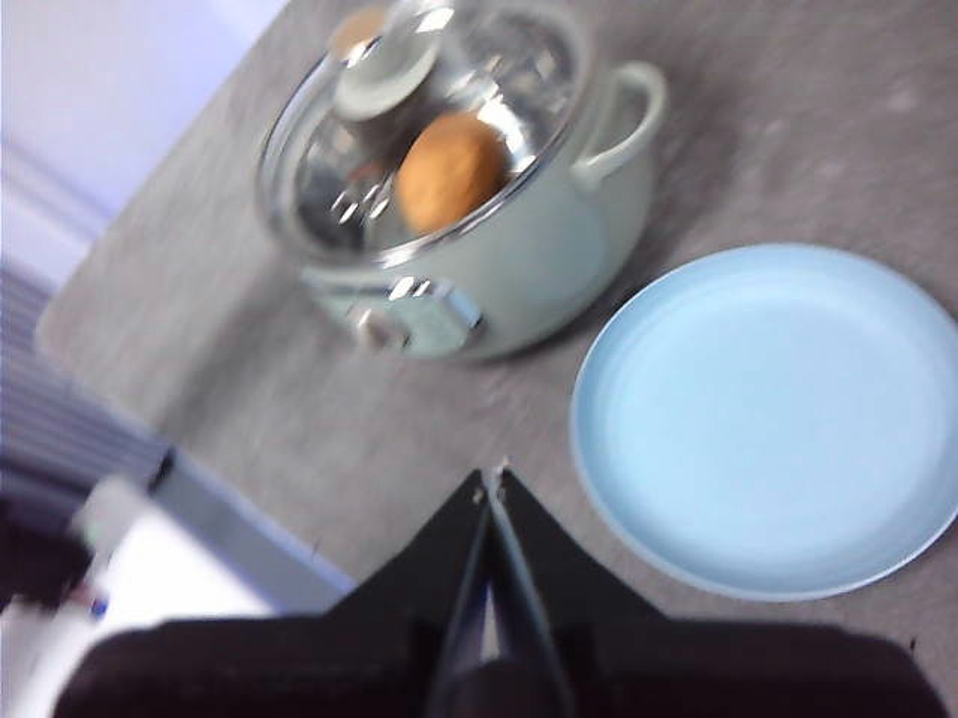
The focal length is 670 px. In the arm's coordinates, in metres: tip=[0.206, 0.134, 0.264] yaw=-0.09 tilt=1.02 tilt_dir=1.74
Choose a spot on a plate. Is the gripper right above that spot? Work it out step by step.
Plate: at (767, 397)
Going straight down, the gripper lands at: (686, 682)
Gap right in the image ≈ 0.067 m
Gap up in the image ≈ 0.139 m
Image right, in the arm's axes = (cos(yaw), sin(yaw)) = (cos(-0.09), sin(-0.09)) = (0.996, -0.090)
Image up, in the arm's axes = (-sin(yaw), cos(yaw)) = (0.090, 0.996)
Move = gap right × image right + gap up × image up = 0.067 × (0.996, -0.090) + 0.139 × (0.090, 0.996) = (0.079, 0.132) m
Target = tip + move = (0.206, 0.134) + (0.079, 0.132) = (0.285, 0.266) m
Length of the move = √(0.079² + 0.132²) = 0.154 m
Lined up (within 0.02 m)? 0.154 ≥ 0.02, so no
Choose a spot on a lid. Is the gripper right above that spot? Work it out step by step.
Lid: at (407, 63)
Going straight down, the gripper lands at: (686, 682)
Gap right in the image ≈ -0.082 m
Gap up in the image ≈ 0.298 m
Image right, in the arm's axes = (cos(yaw), sin(yaw)) = (cos(-0.09), sin(-0.09)) = (0.996, -0.090)
Image up, in the arm's axes = (-sin(yaw), cos(yaw)) = (0.090, 0.996)
Move = gap right × image right + gap up × image up = -0.082 × (0.996, -0.090) + 0.298 × (0.090, 0.996) = (-0.055, 0.304) m
Target = tip + move = (0.206, 0.134) + (-0.055, 0.304) = (0.151, 0.438) m
Length of the move = √((-0.055)² + 0.304²) = 0.309 m
Lined up (within 0.02 m)? 0.309 ≥ 0.02, so no
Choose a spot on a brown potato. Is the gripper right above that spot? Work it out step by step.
Brown potato: at (454, 165)
Going straight down, the gripper lands at: (686, 682)
Gap right in the image ≈ -0.085 m
Gap up in the image ≈ 0.290 m
Image right, in the arm's axes = (cos(yaw), sin(yaw)) = (cos(-0.09), sin(-0.09)) = (0.996, -0.090)
Image up, in the arm's axes = (-sin(yaw), cos(yaw)) = (0.090, 0.996)
Move = gap right × image right + gap up × image up = -0.085 × (0.996, -0.090) + 0.290 × (0.090, 0.996) = (-0.059, 0.296) m
Target = tip + move = (0.206, 0.134) + (-0.059, 0.296) = (0.147, 0.430) m
Length of the move = √((-0.059)² + 0.296²) = 0.302 m
Lined up (within 0.02 m)? 0.302 ≥ 0.02, so no
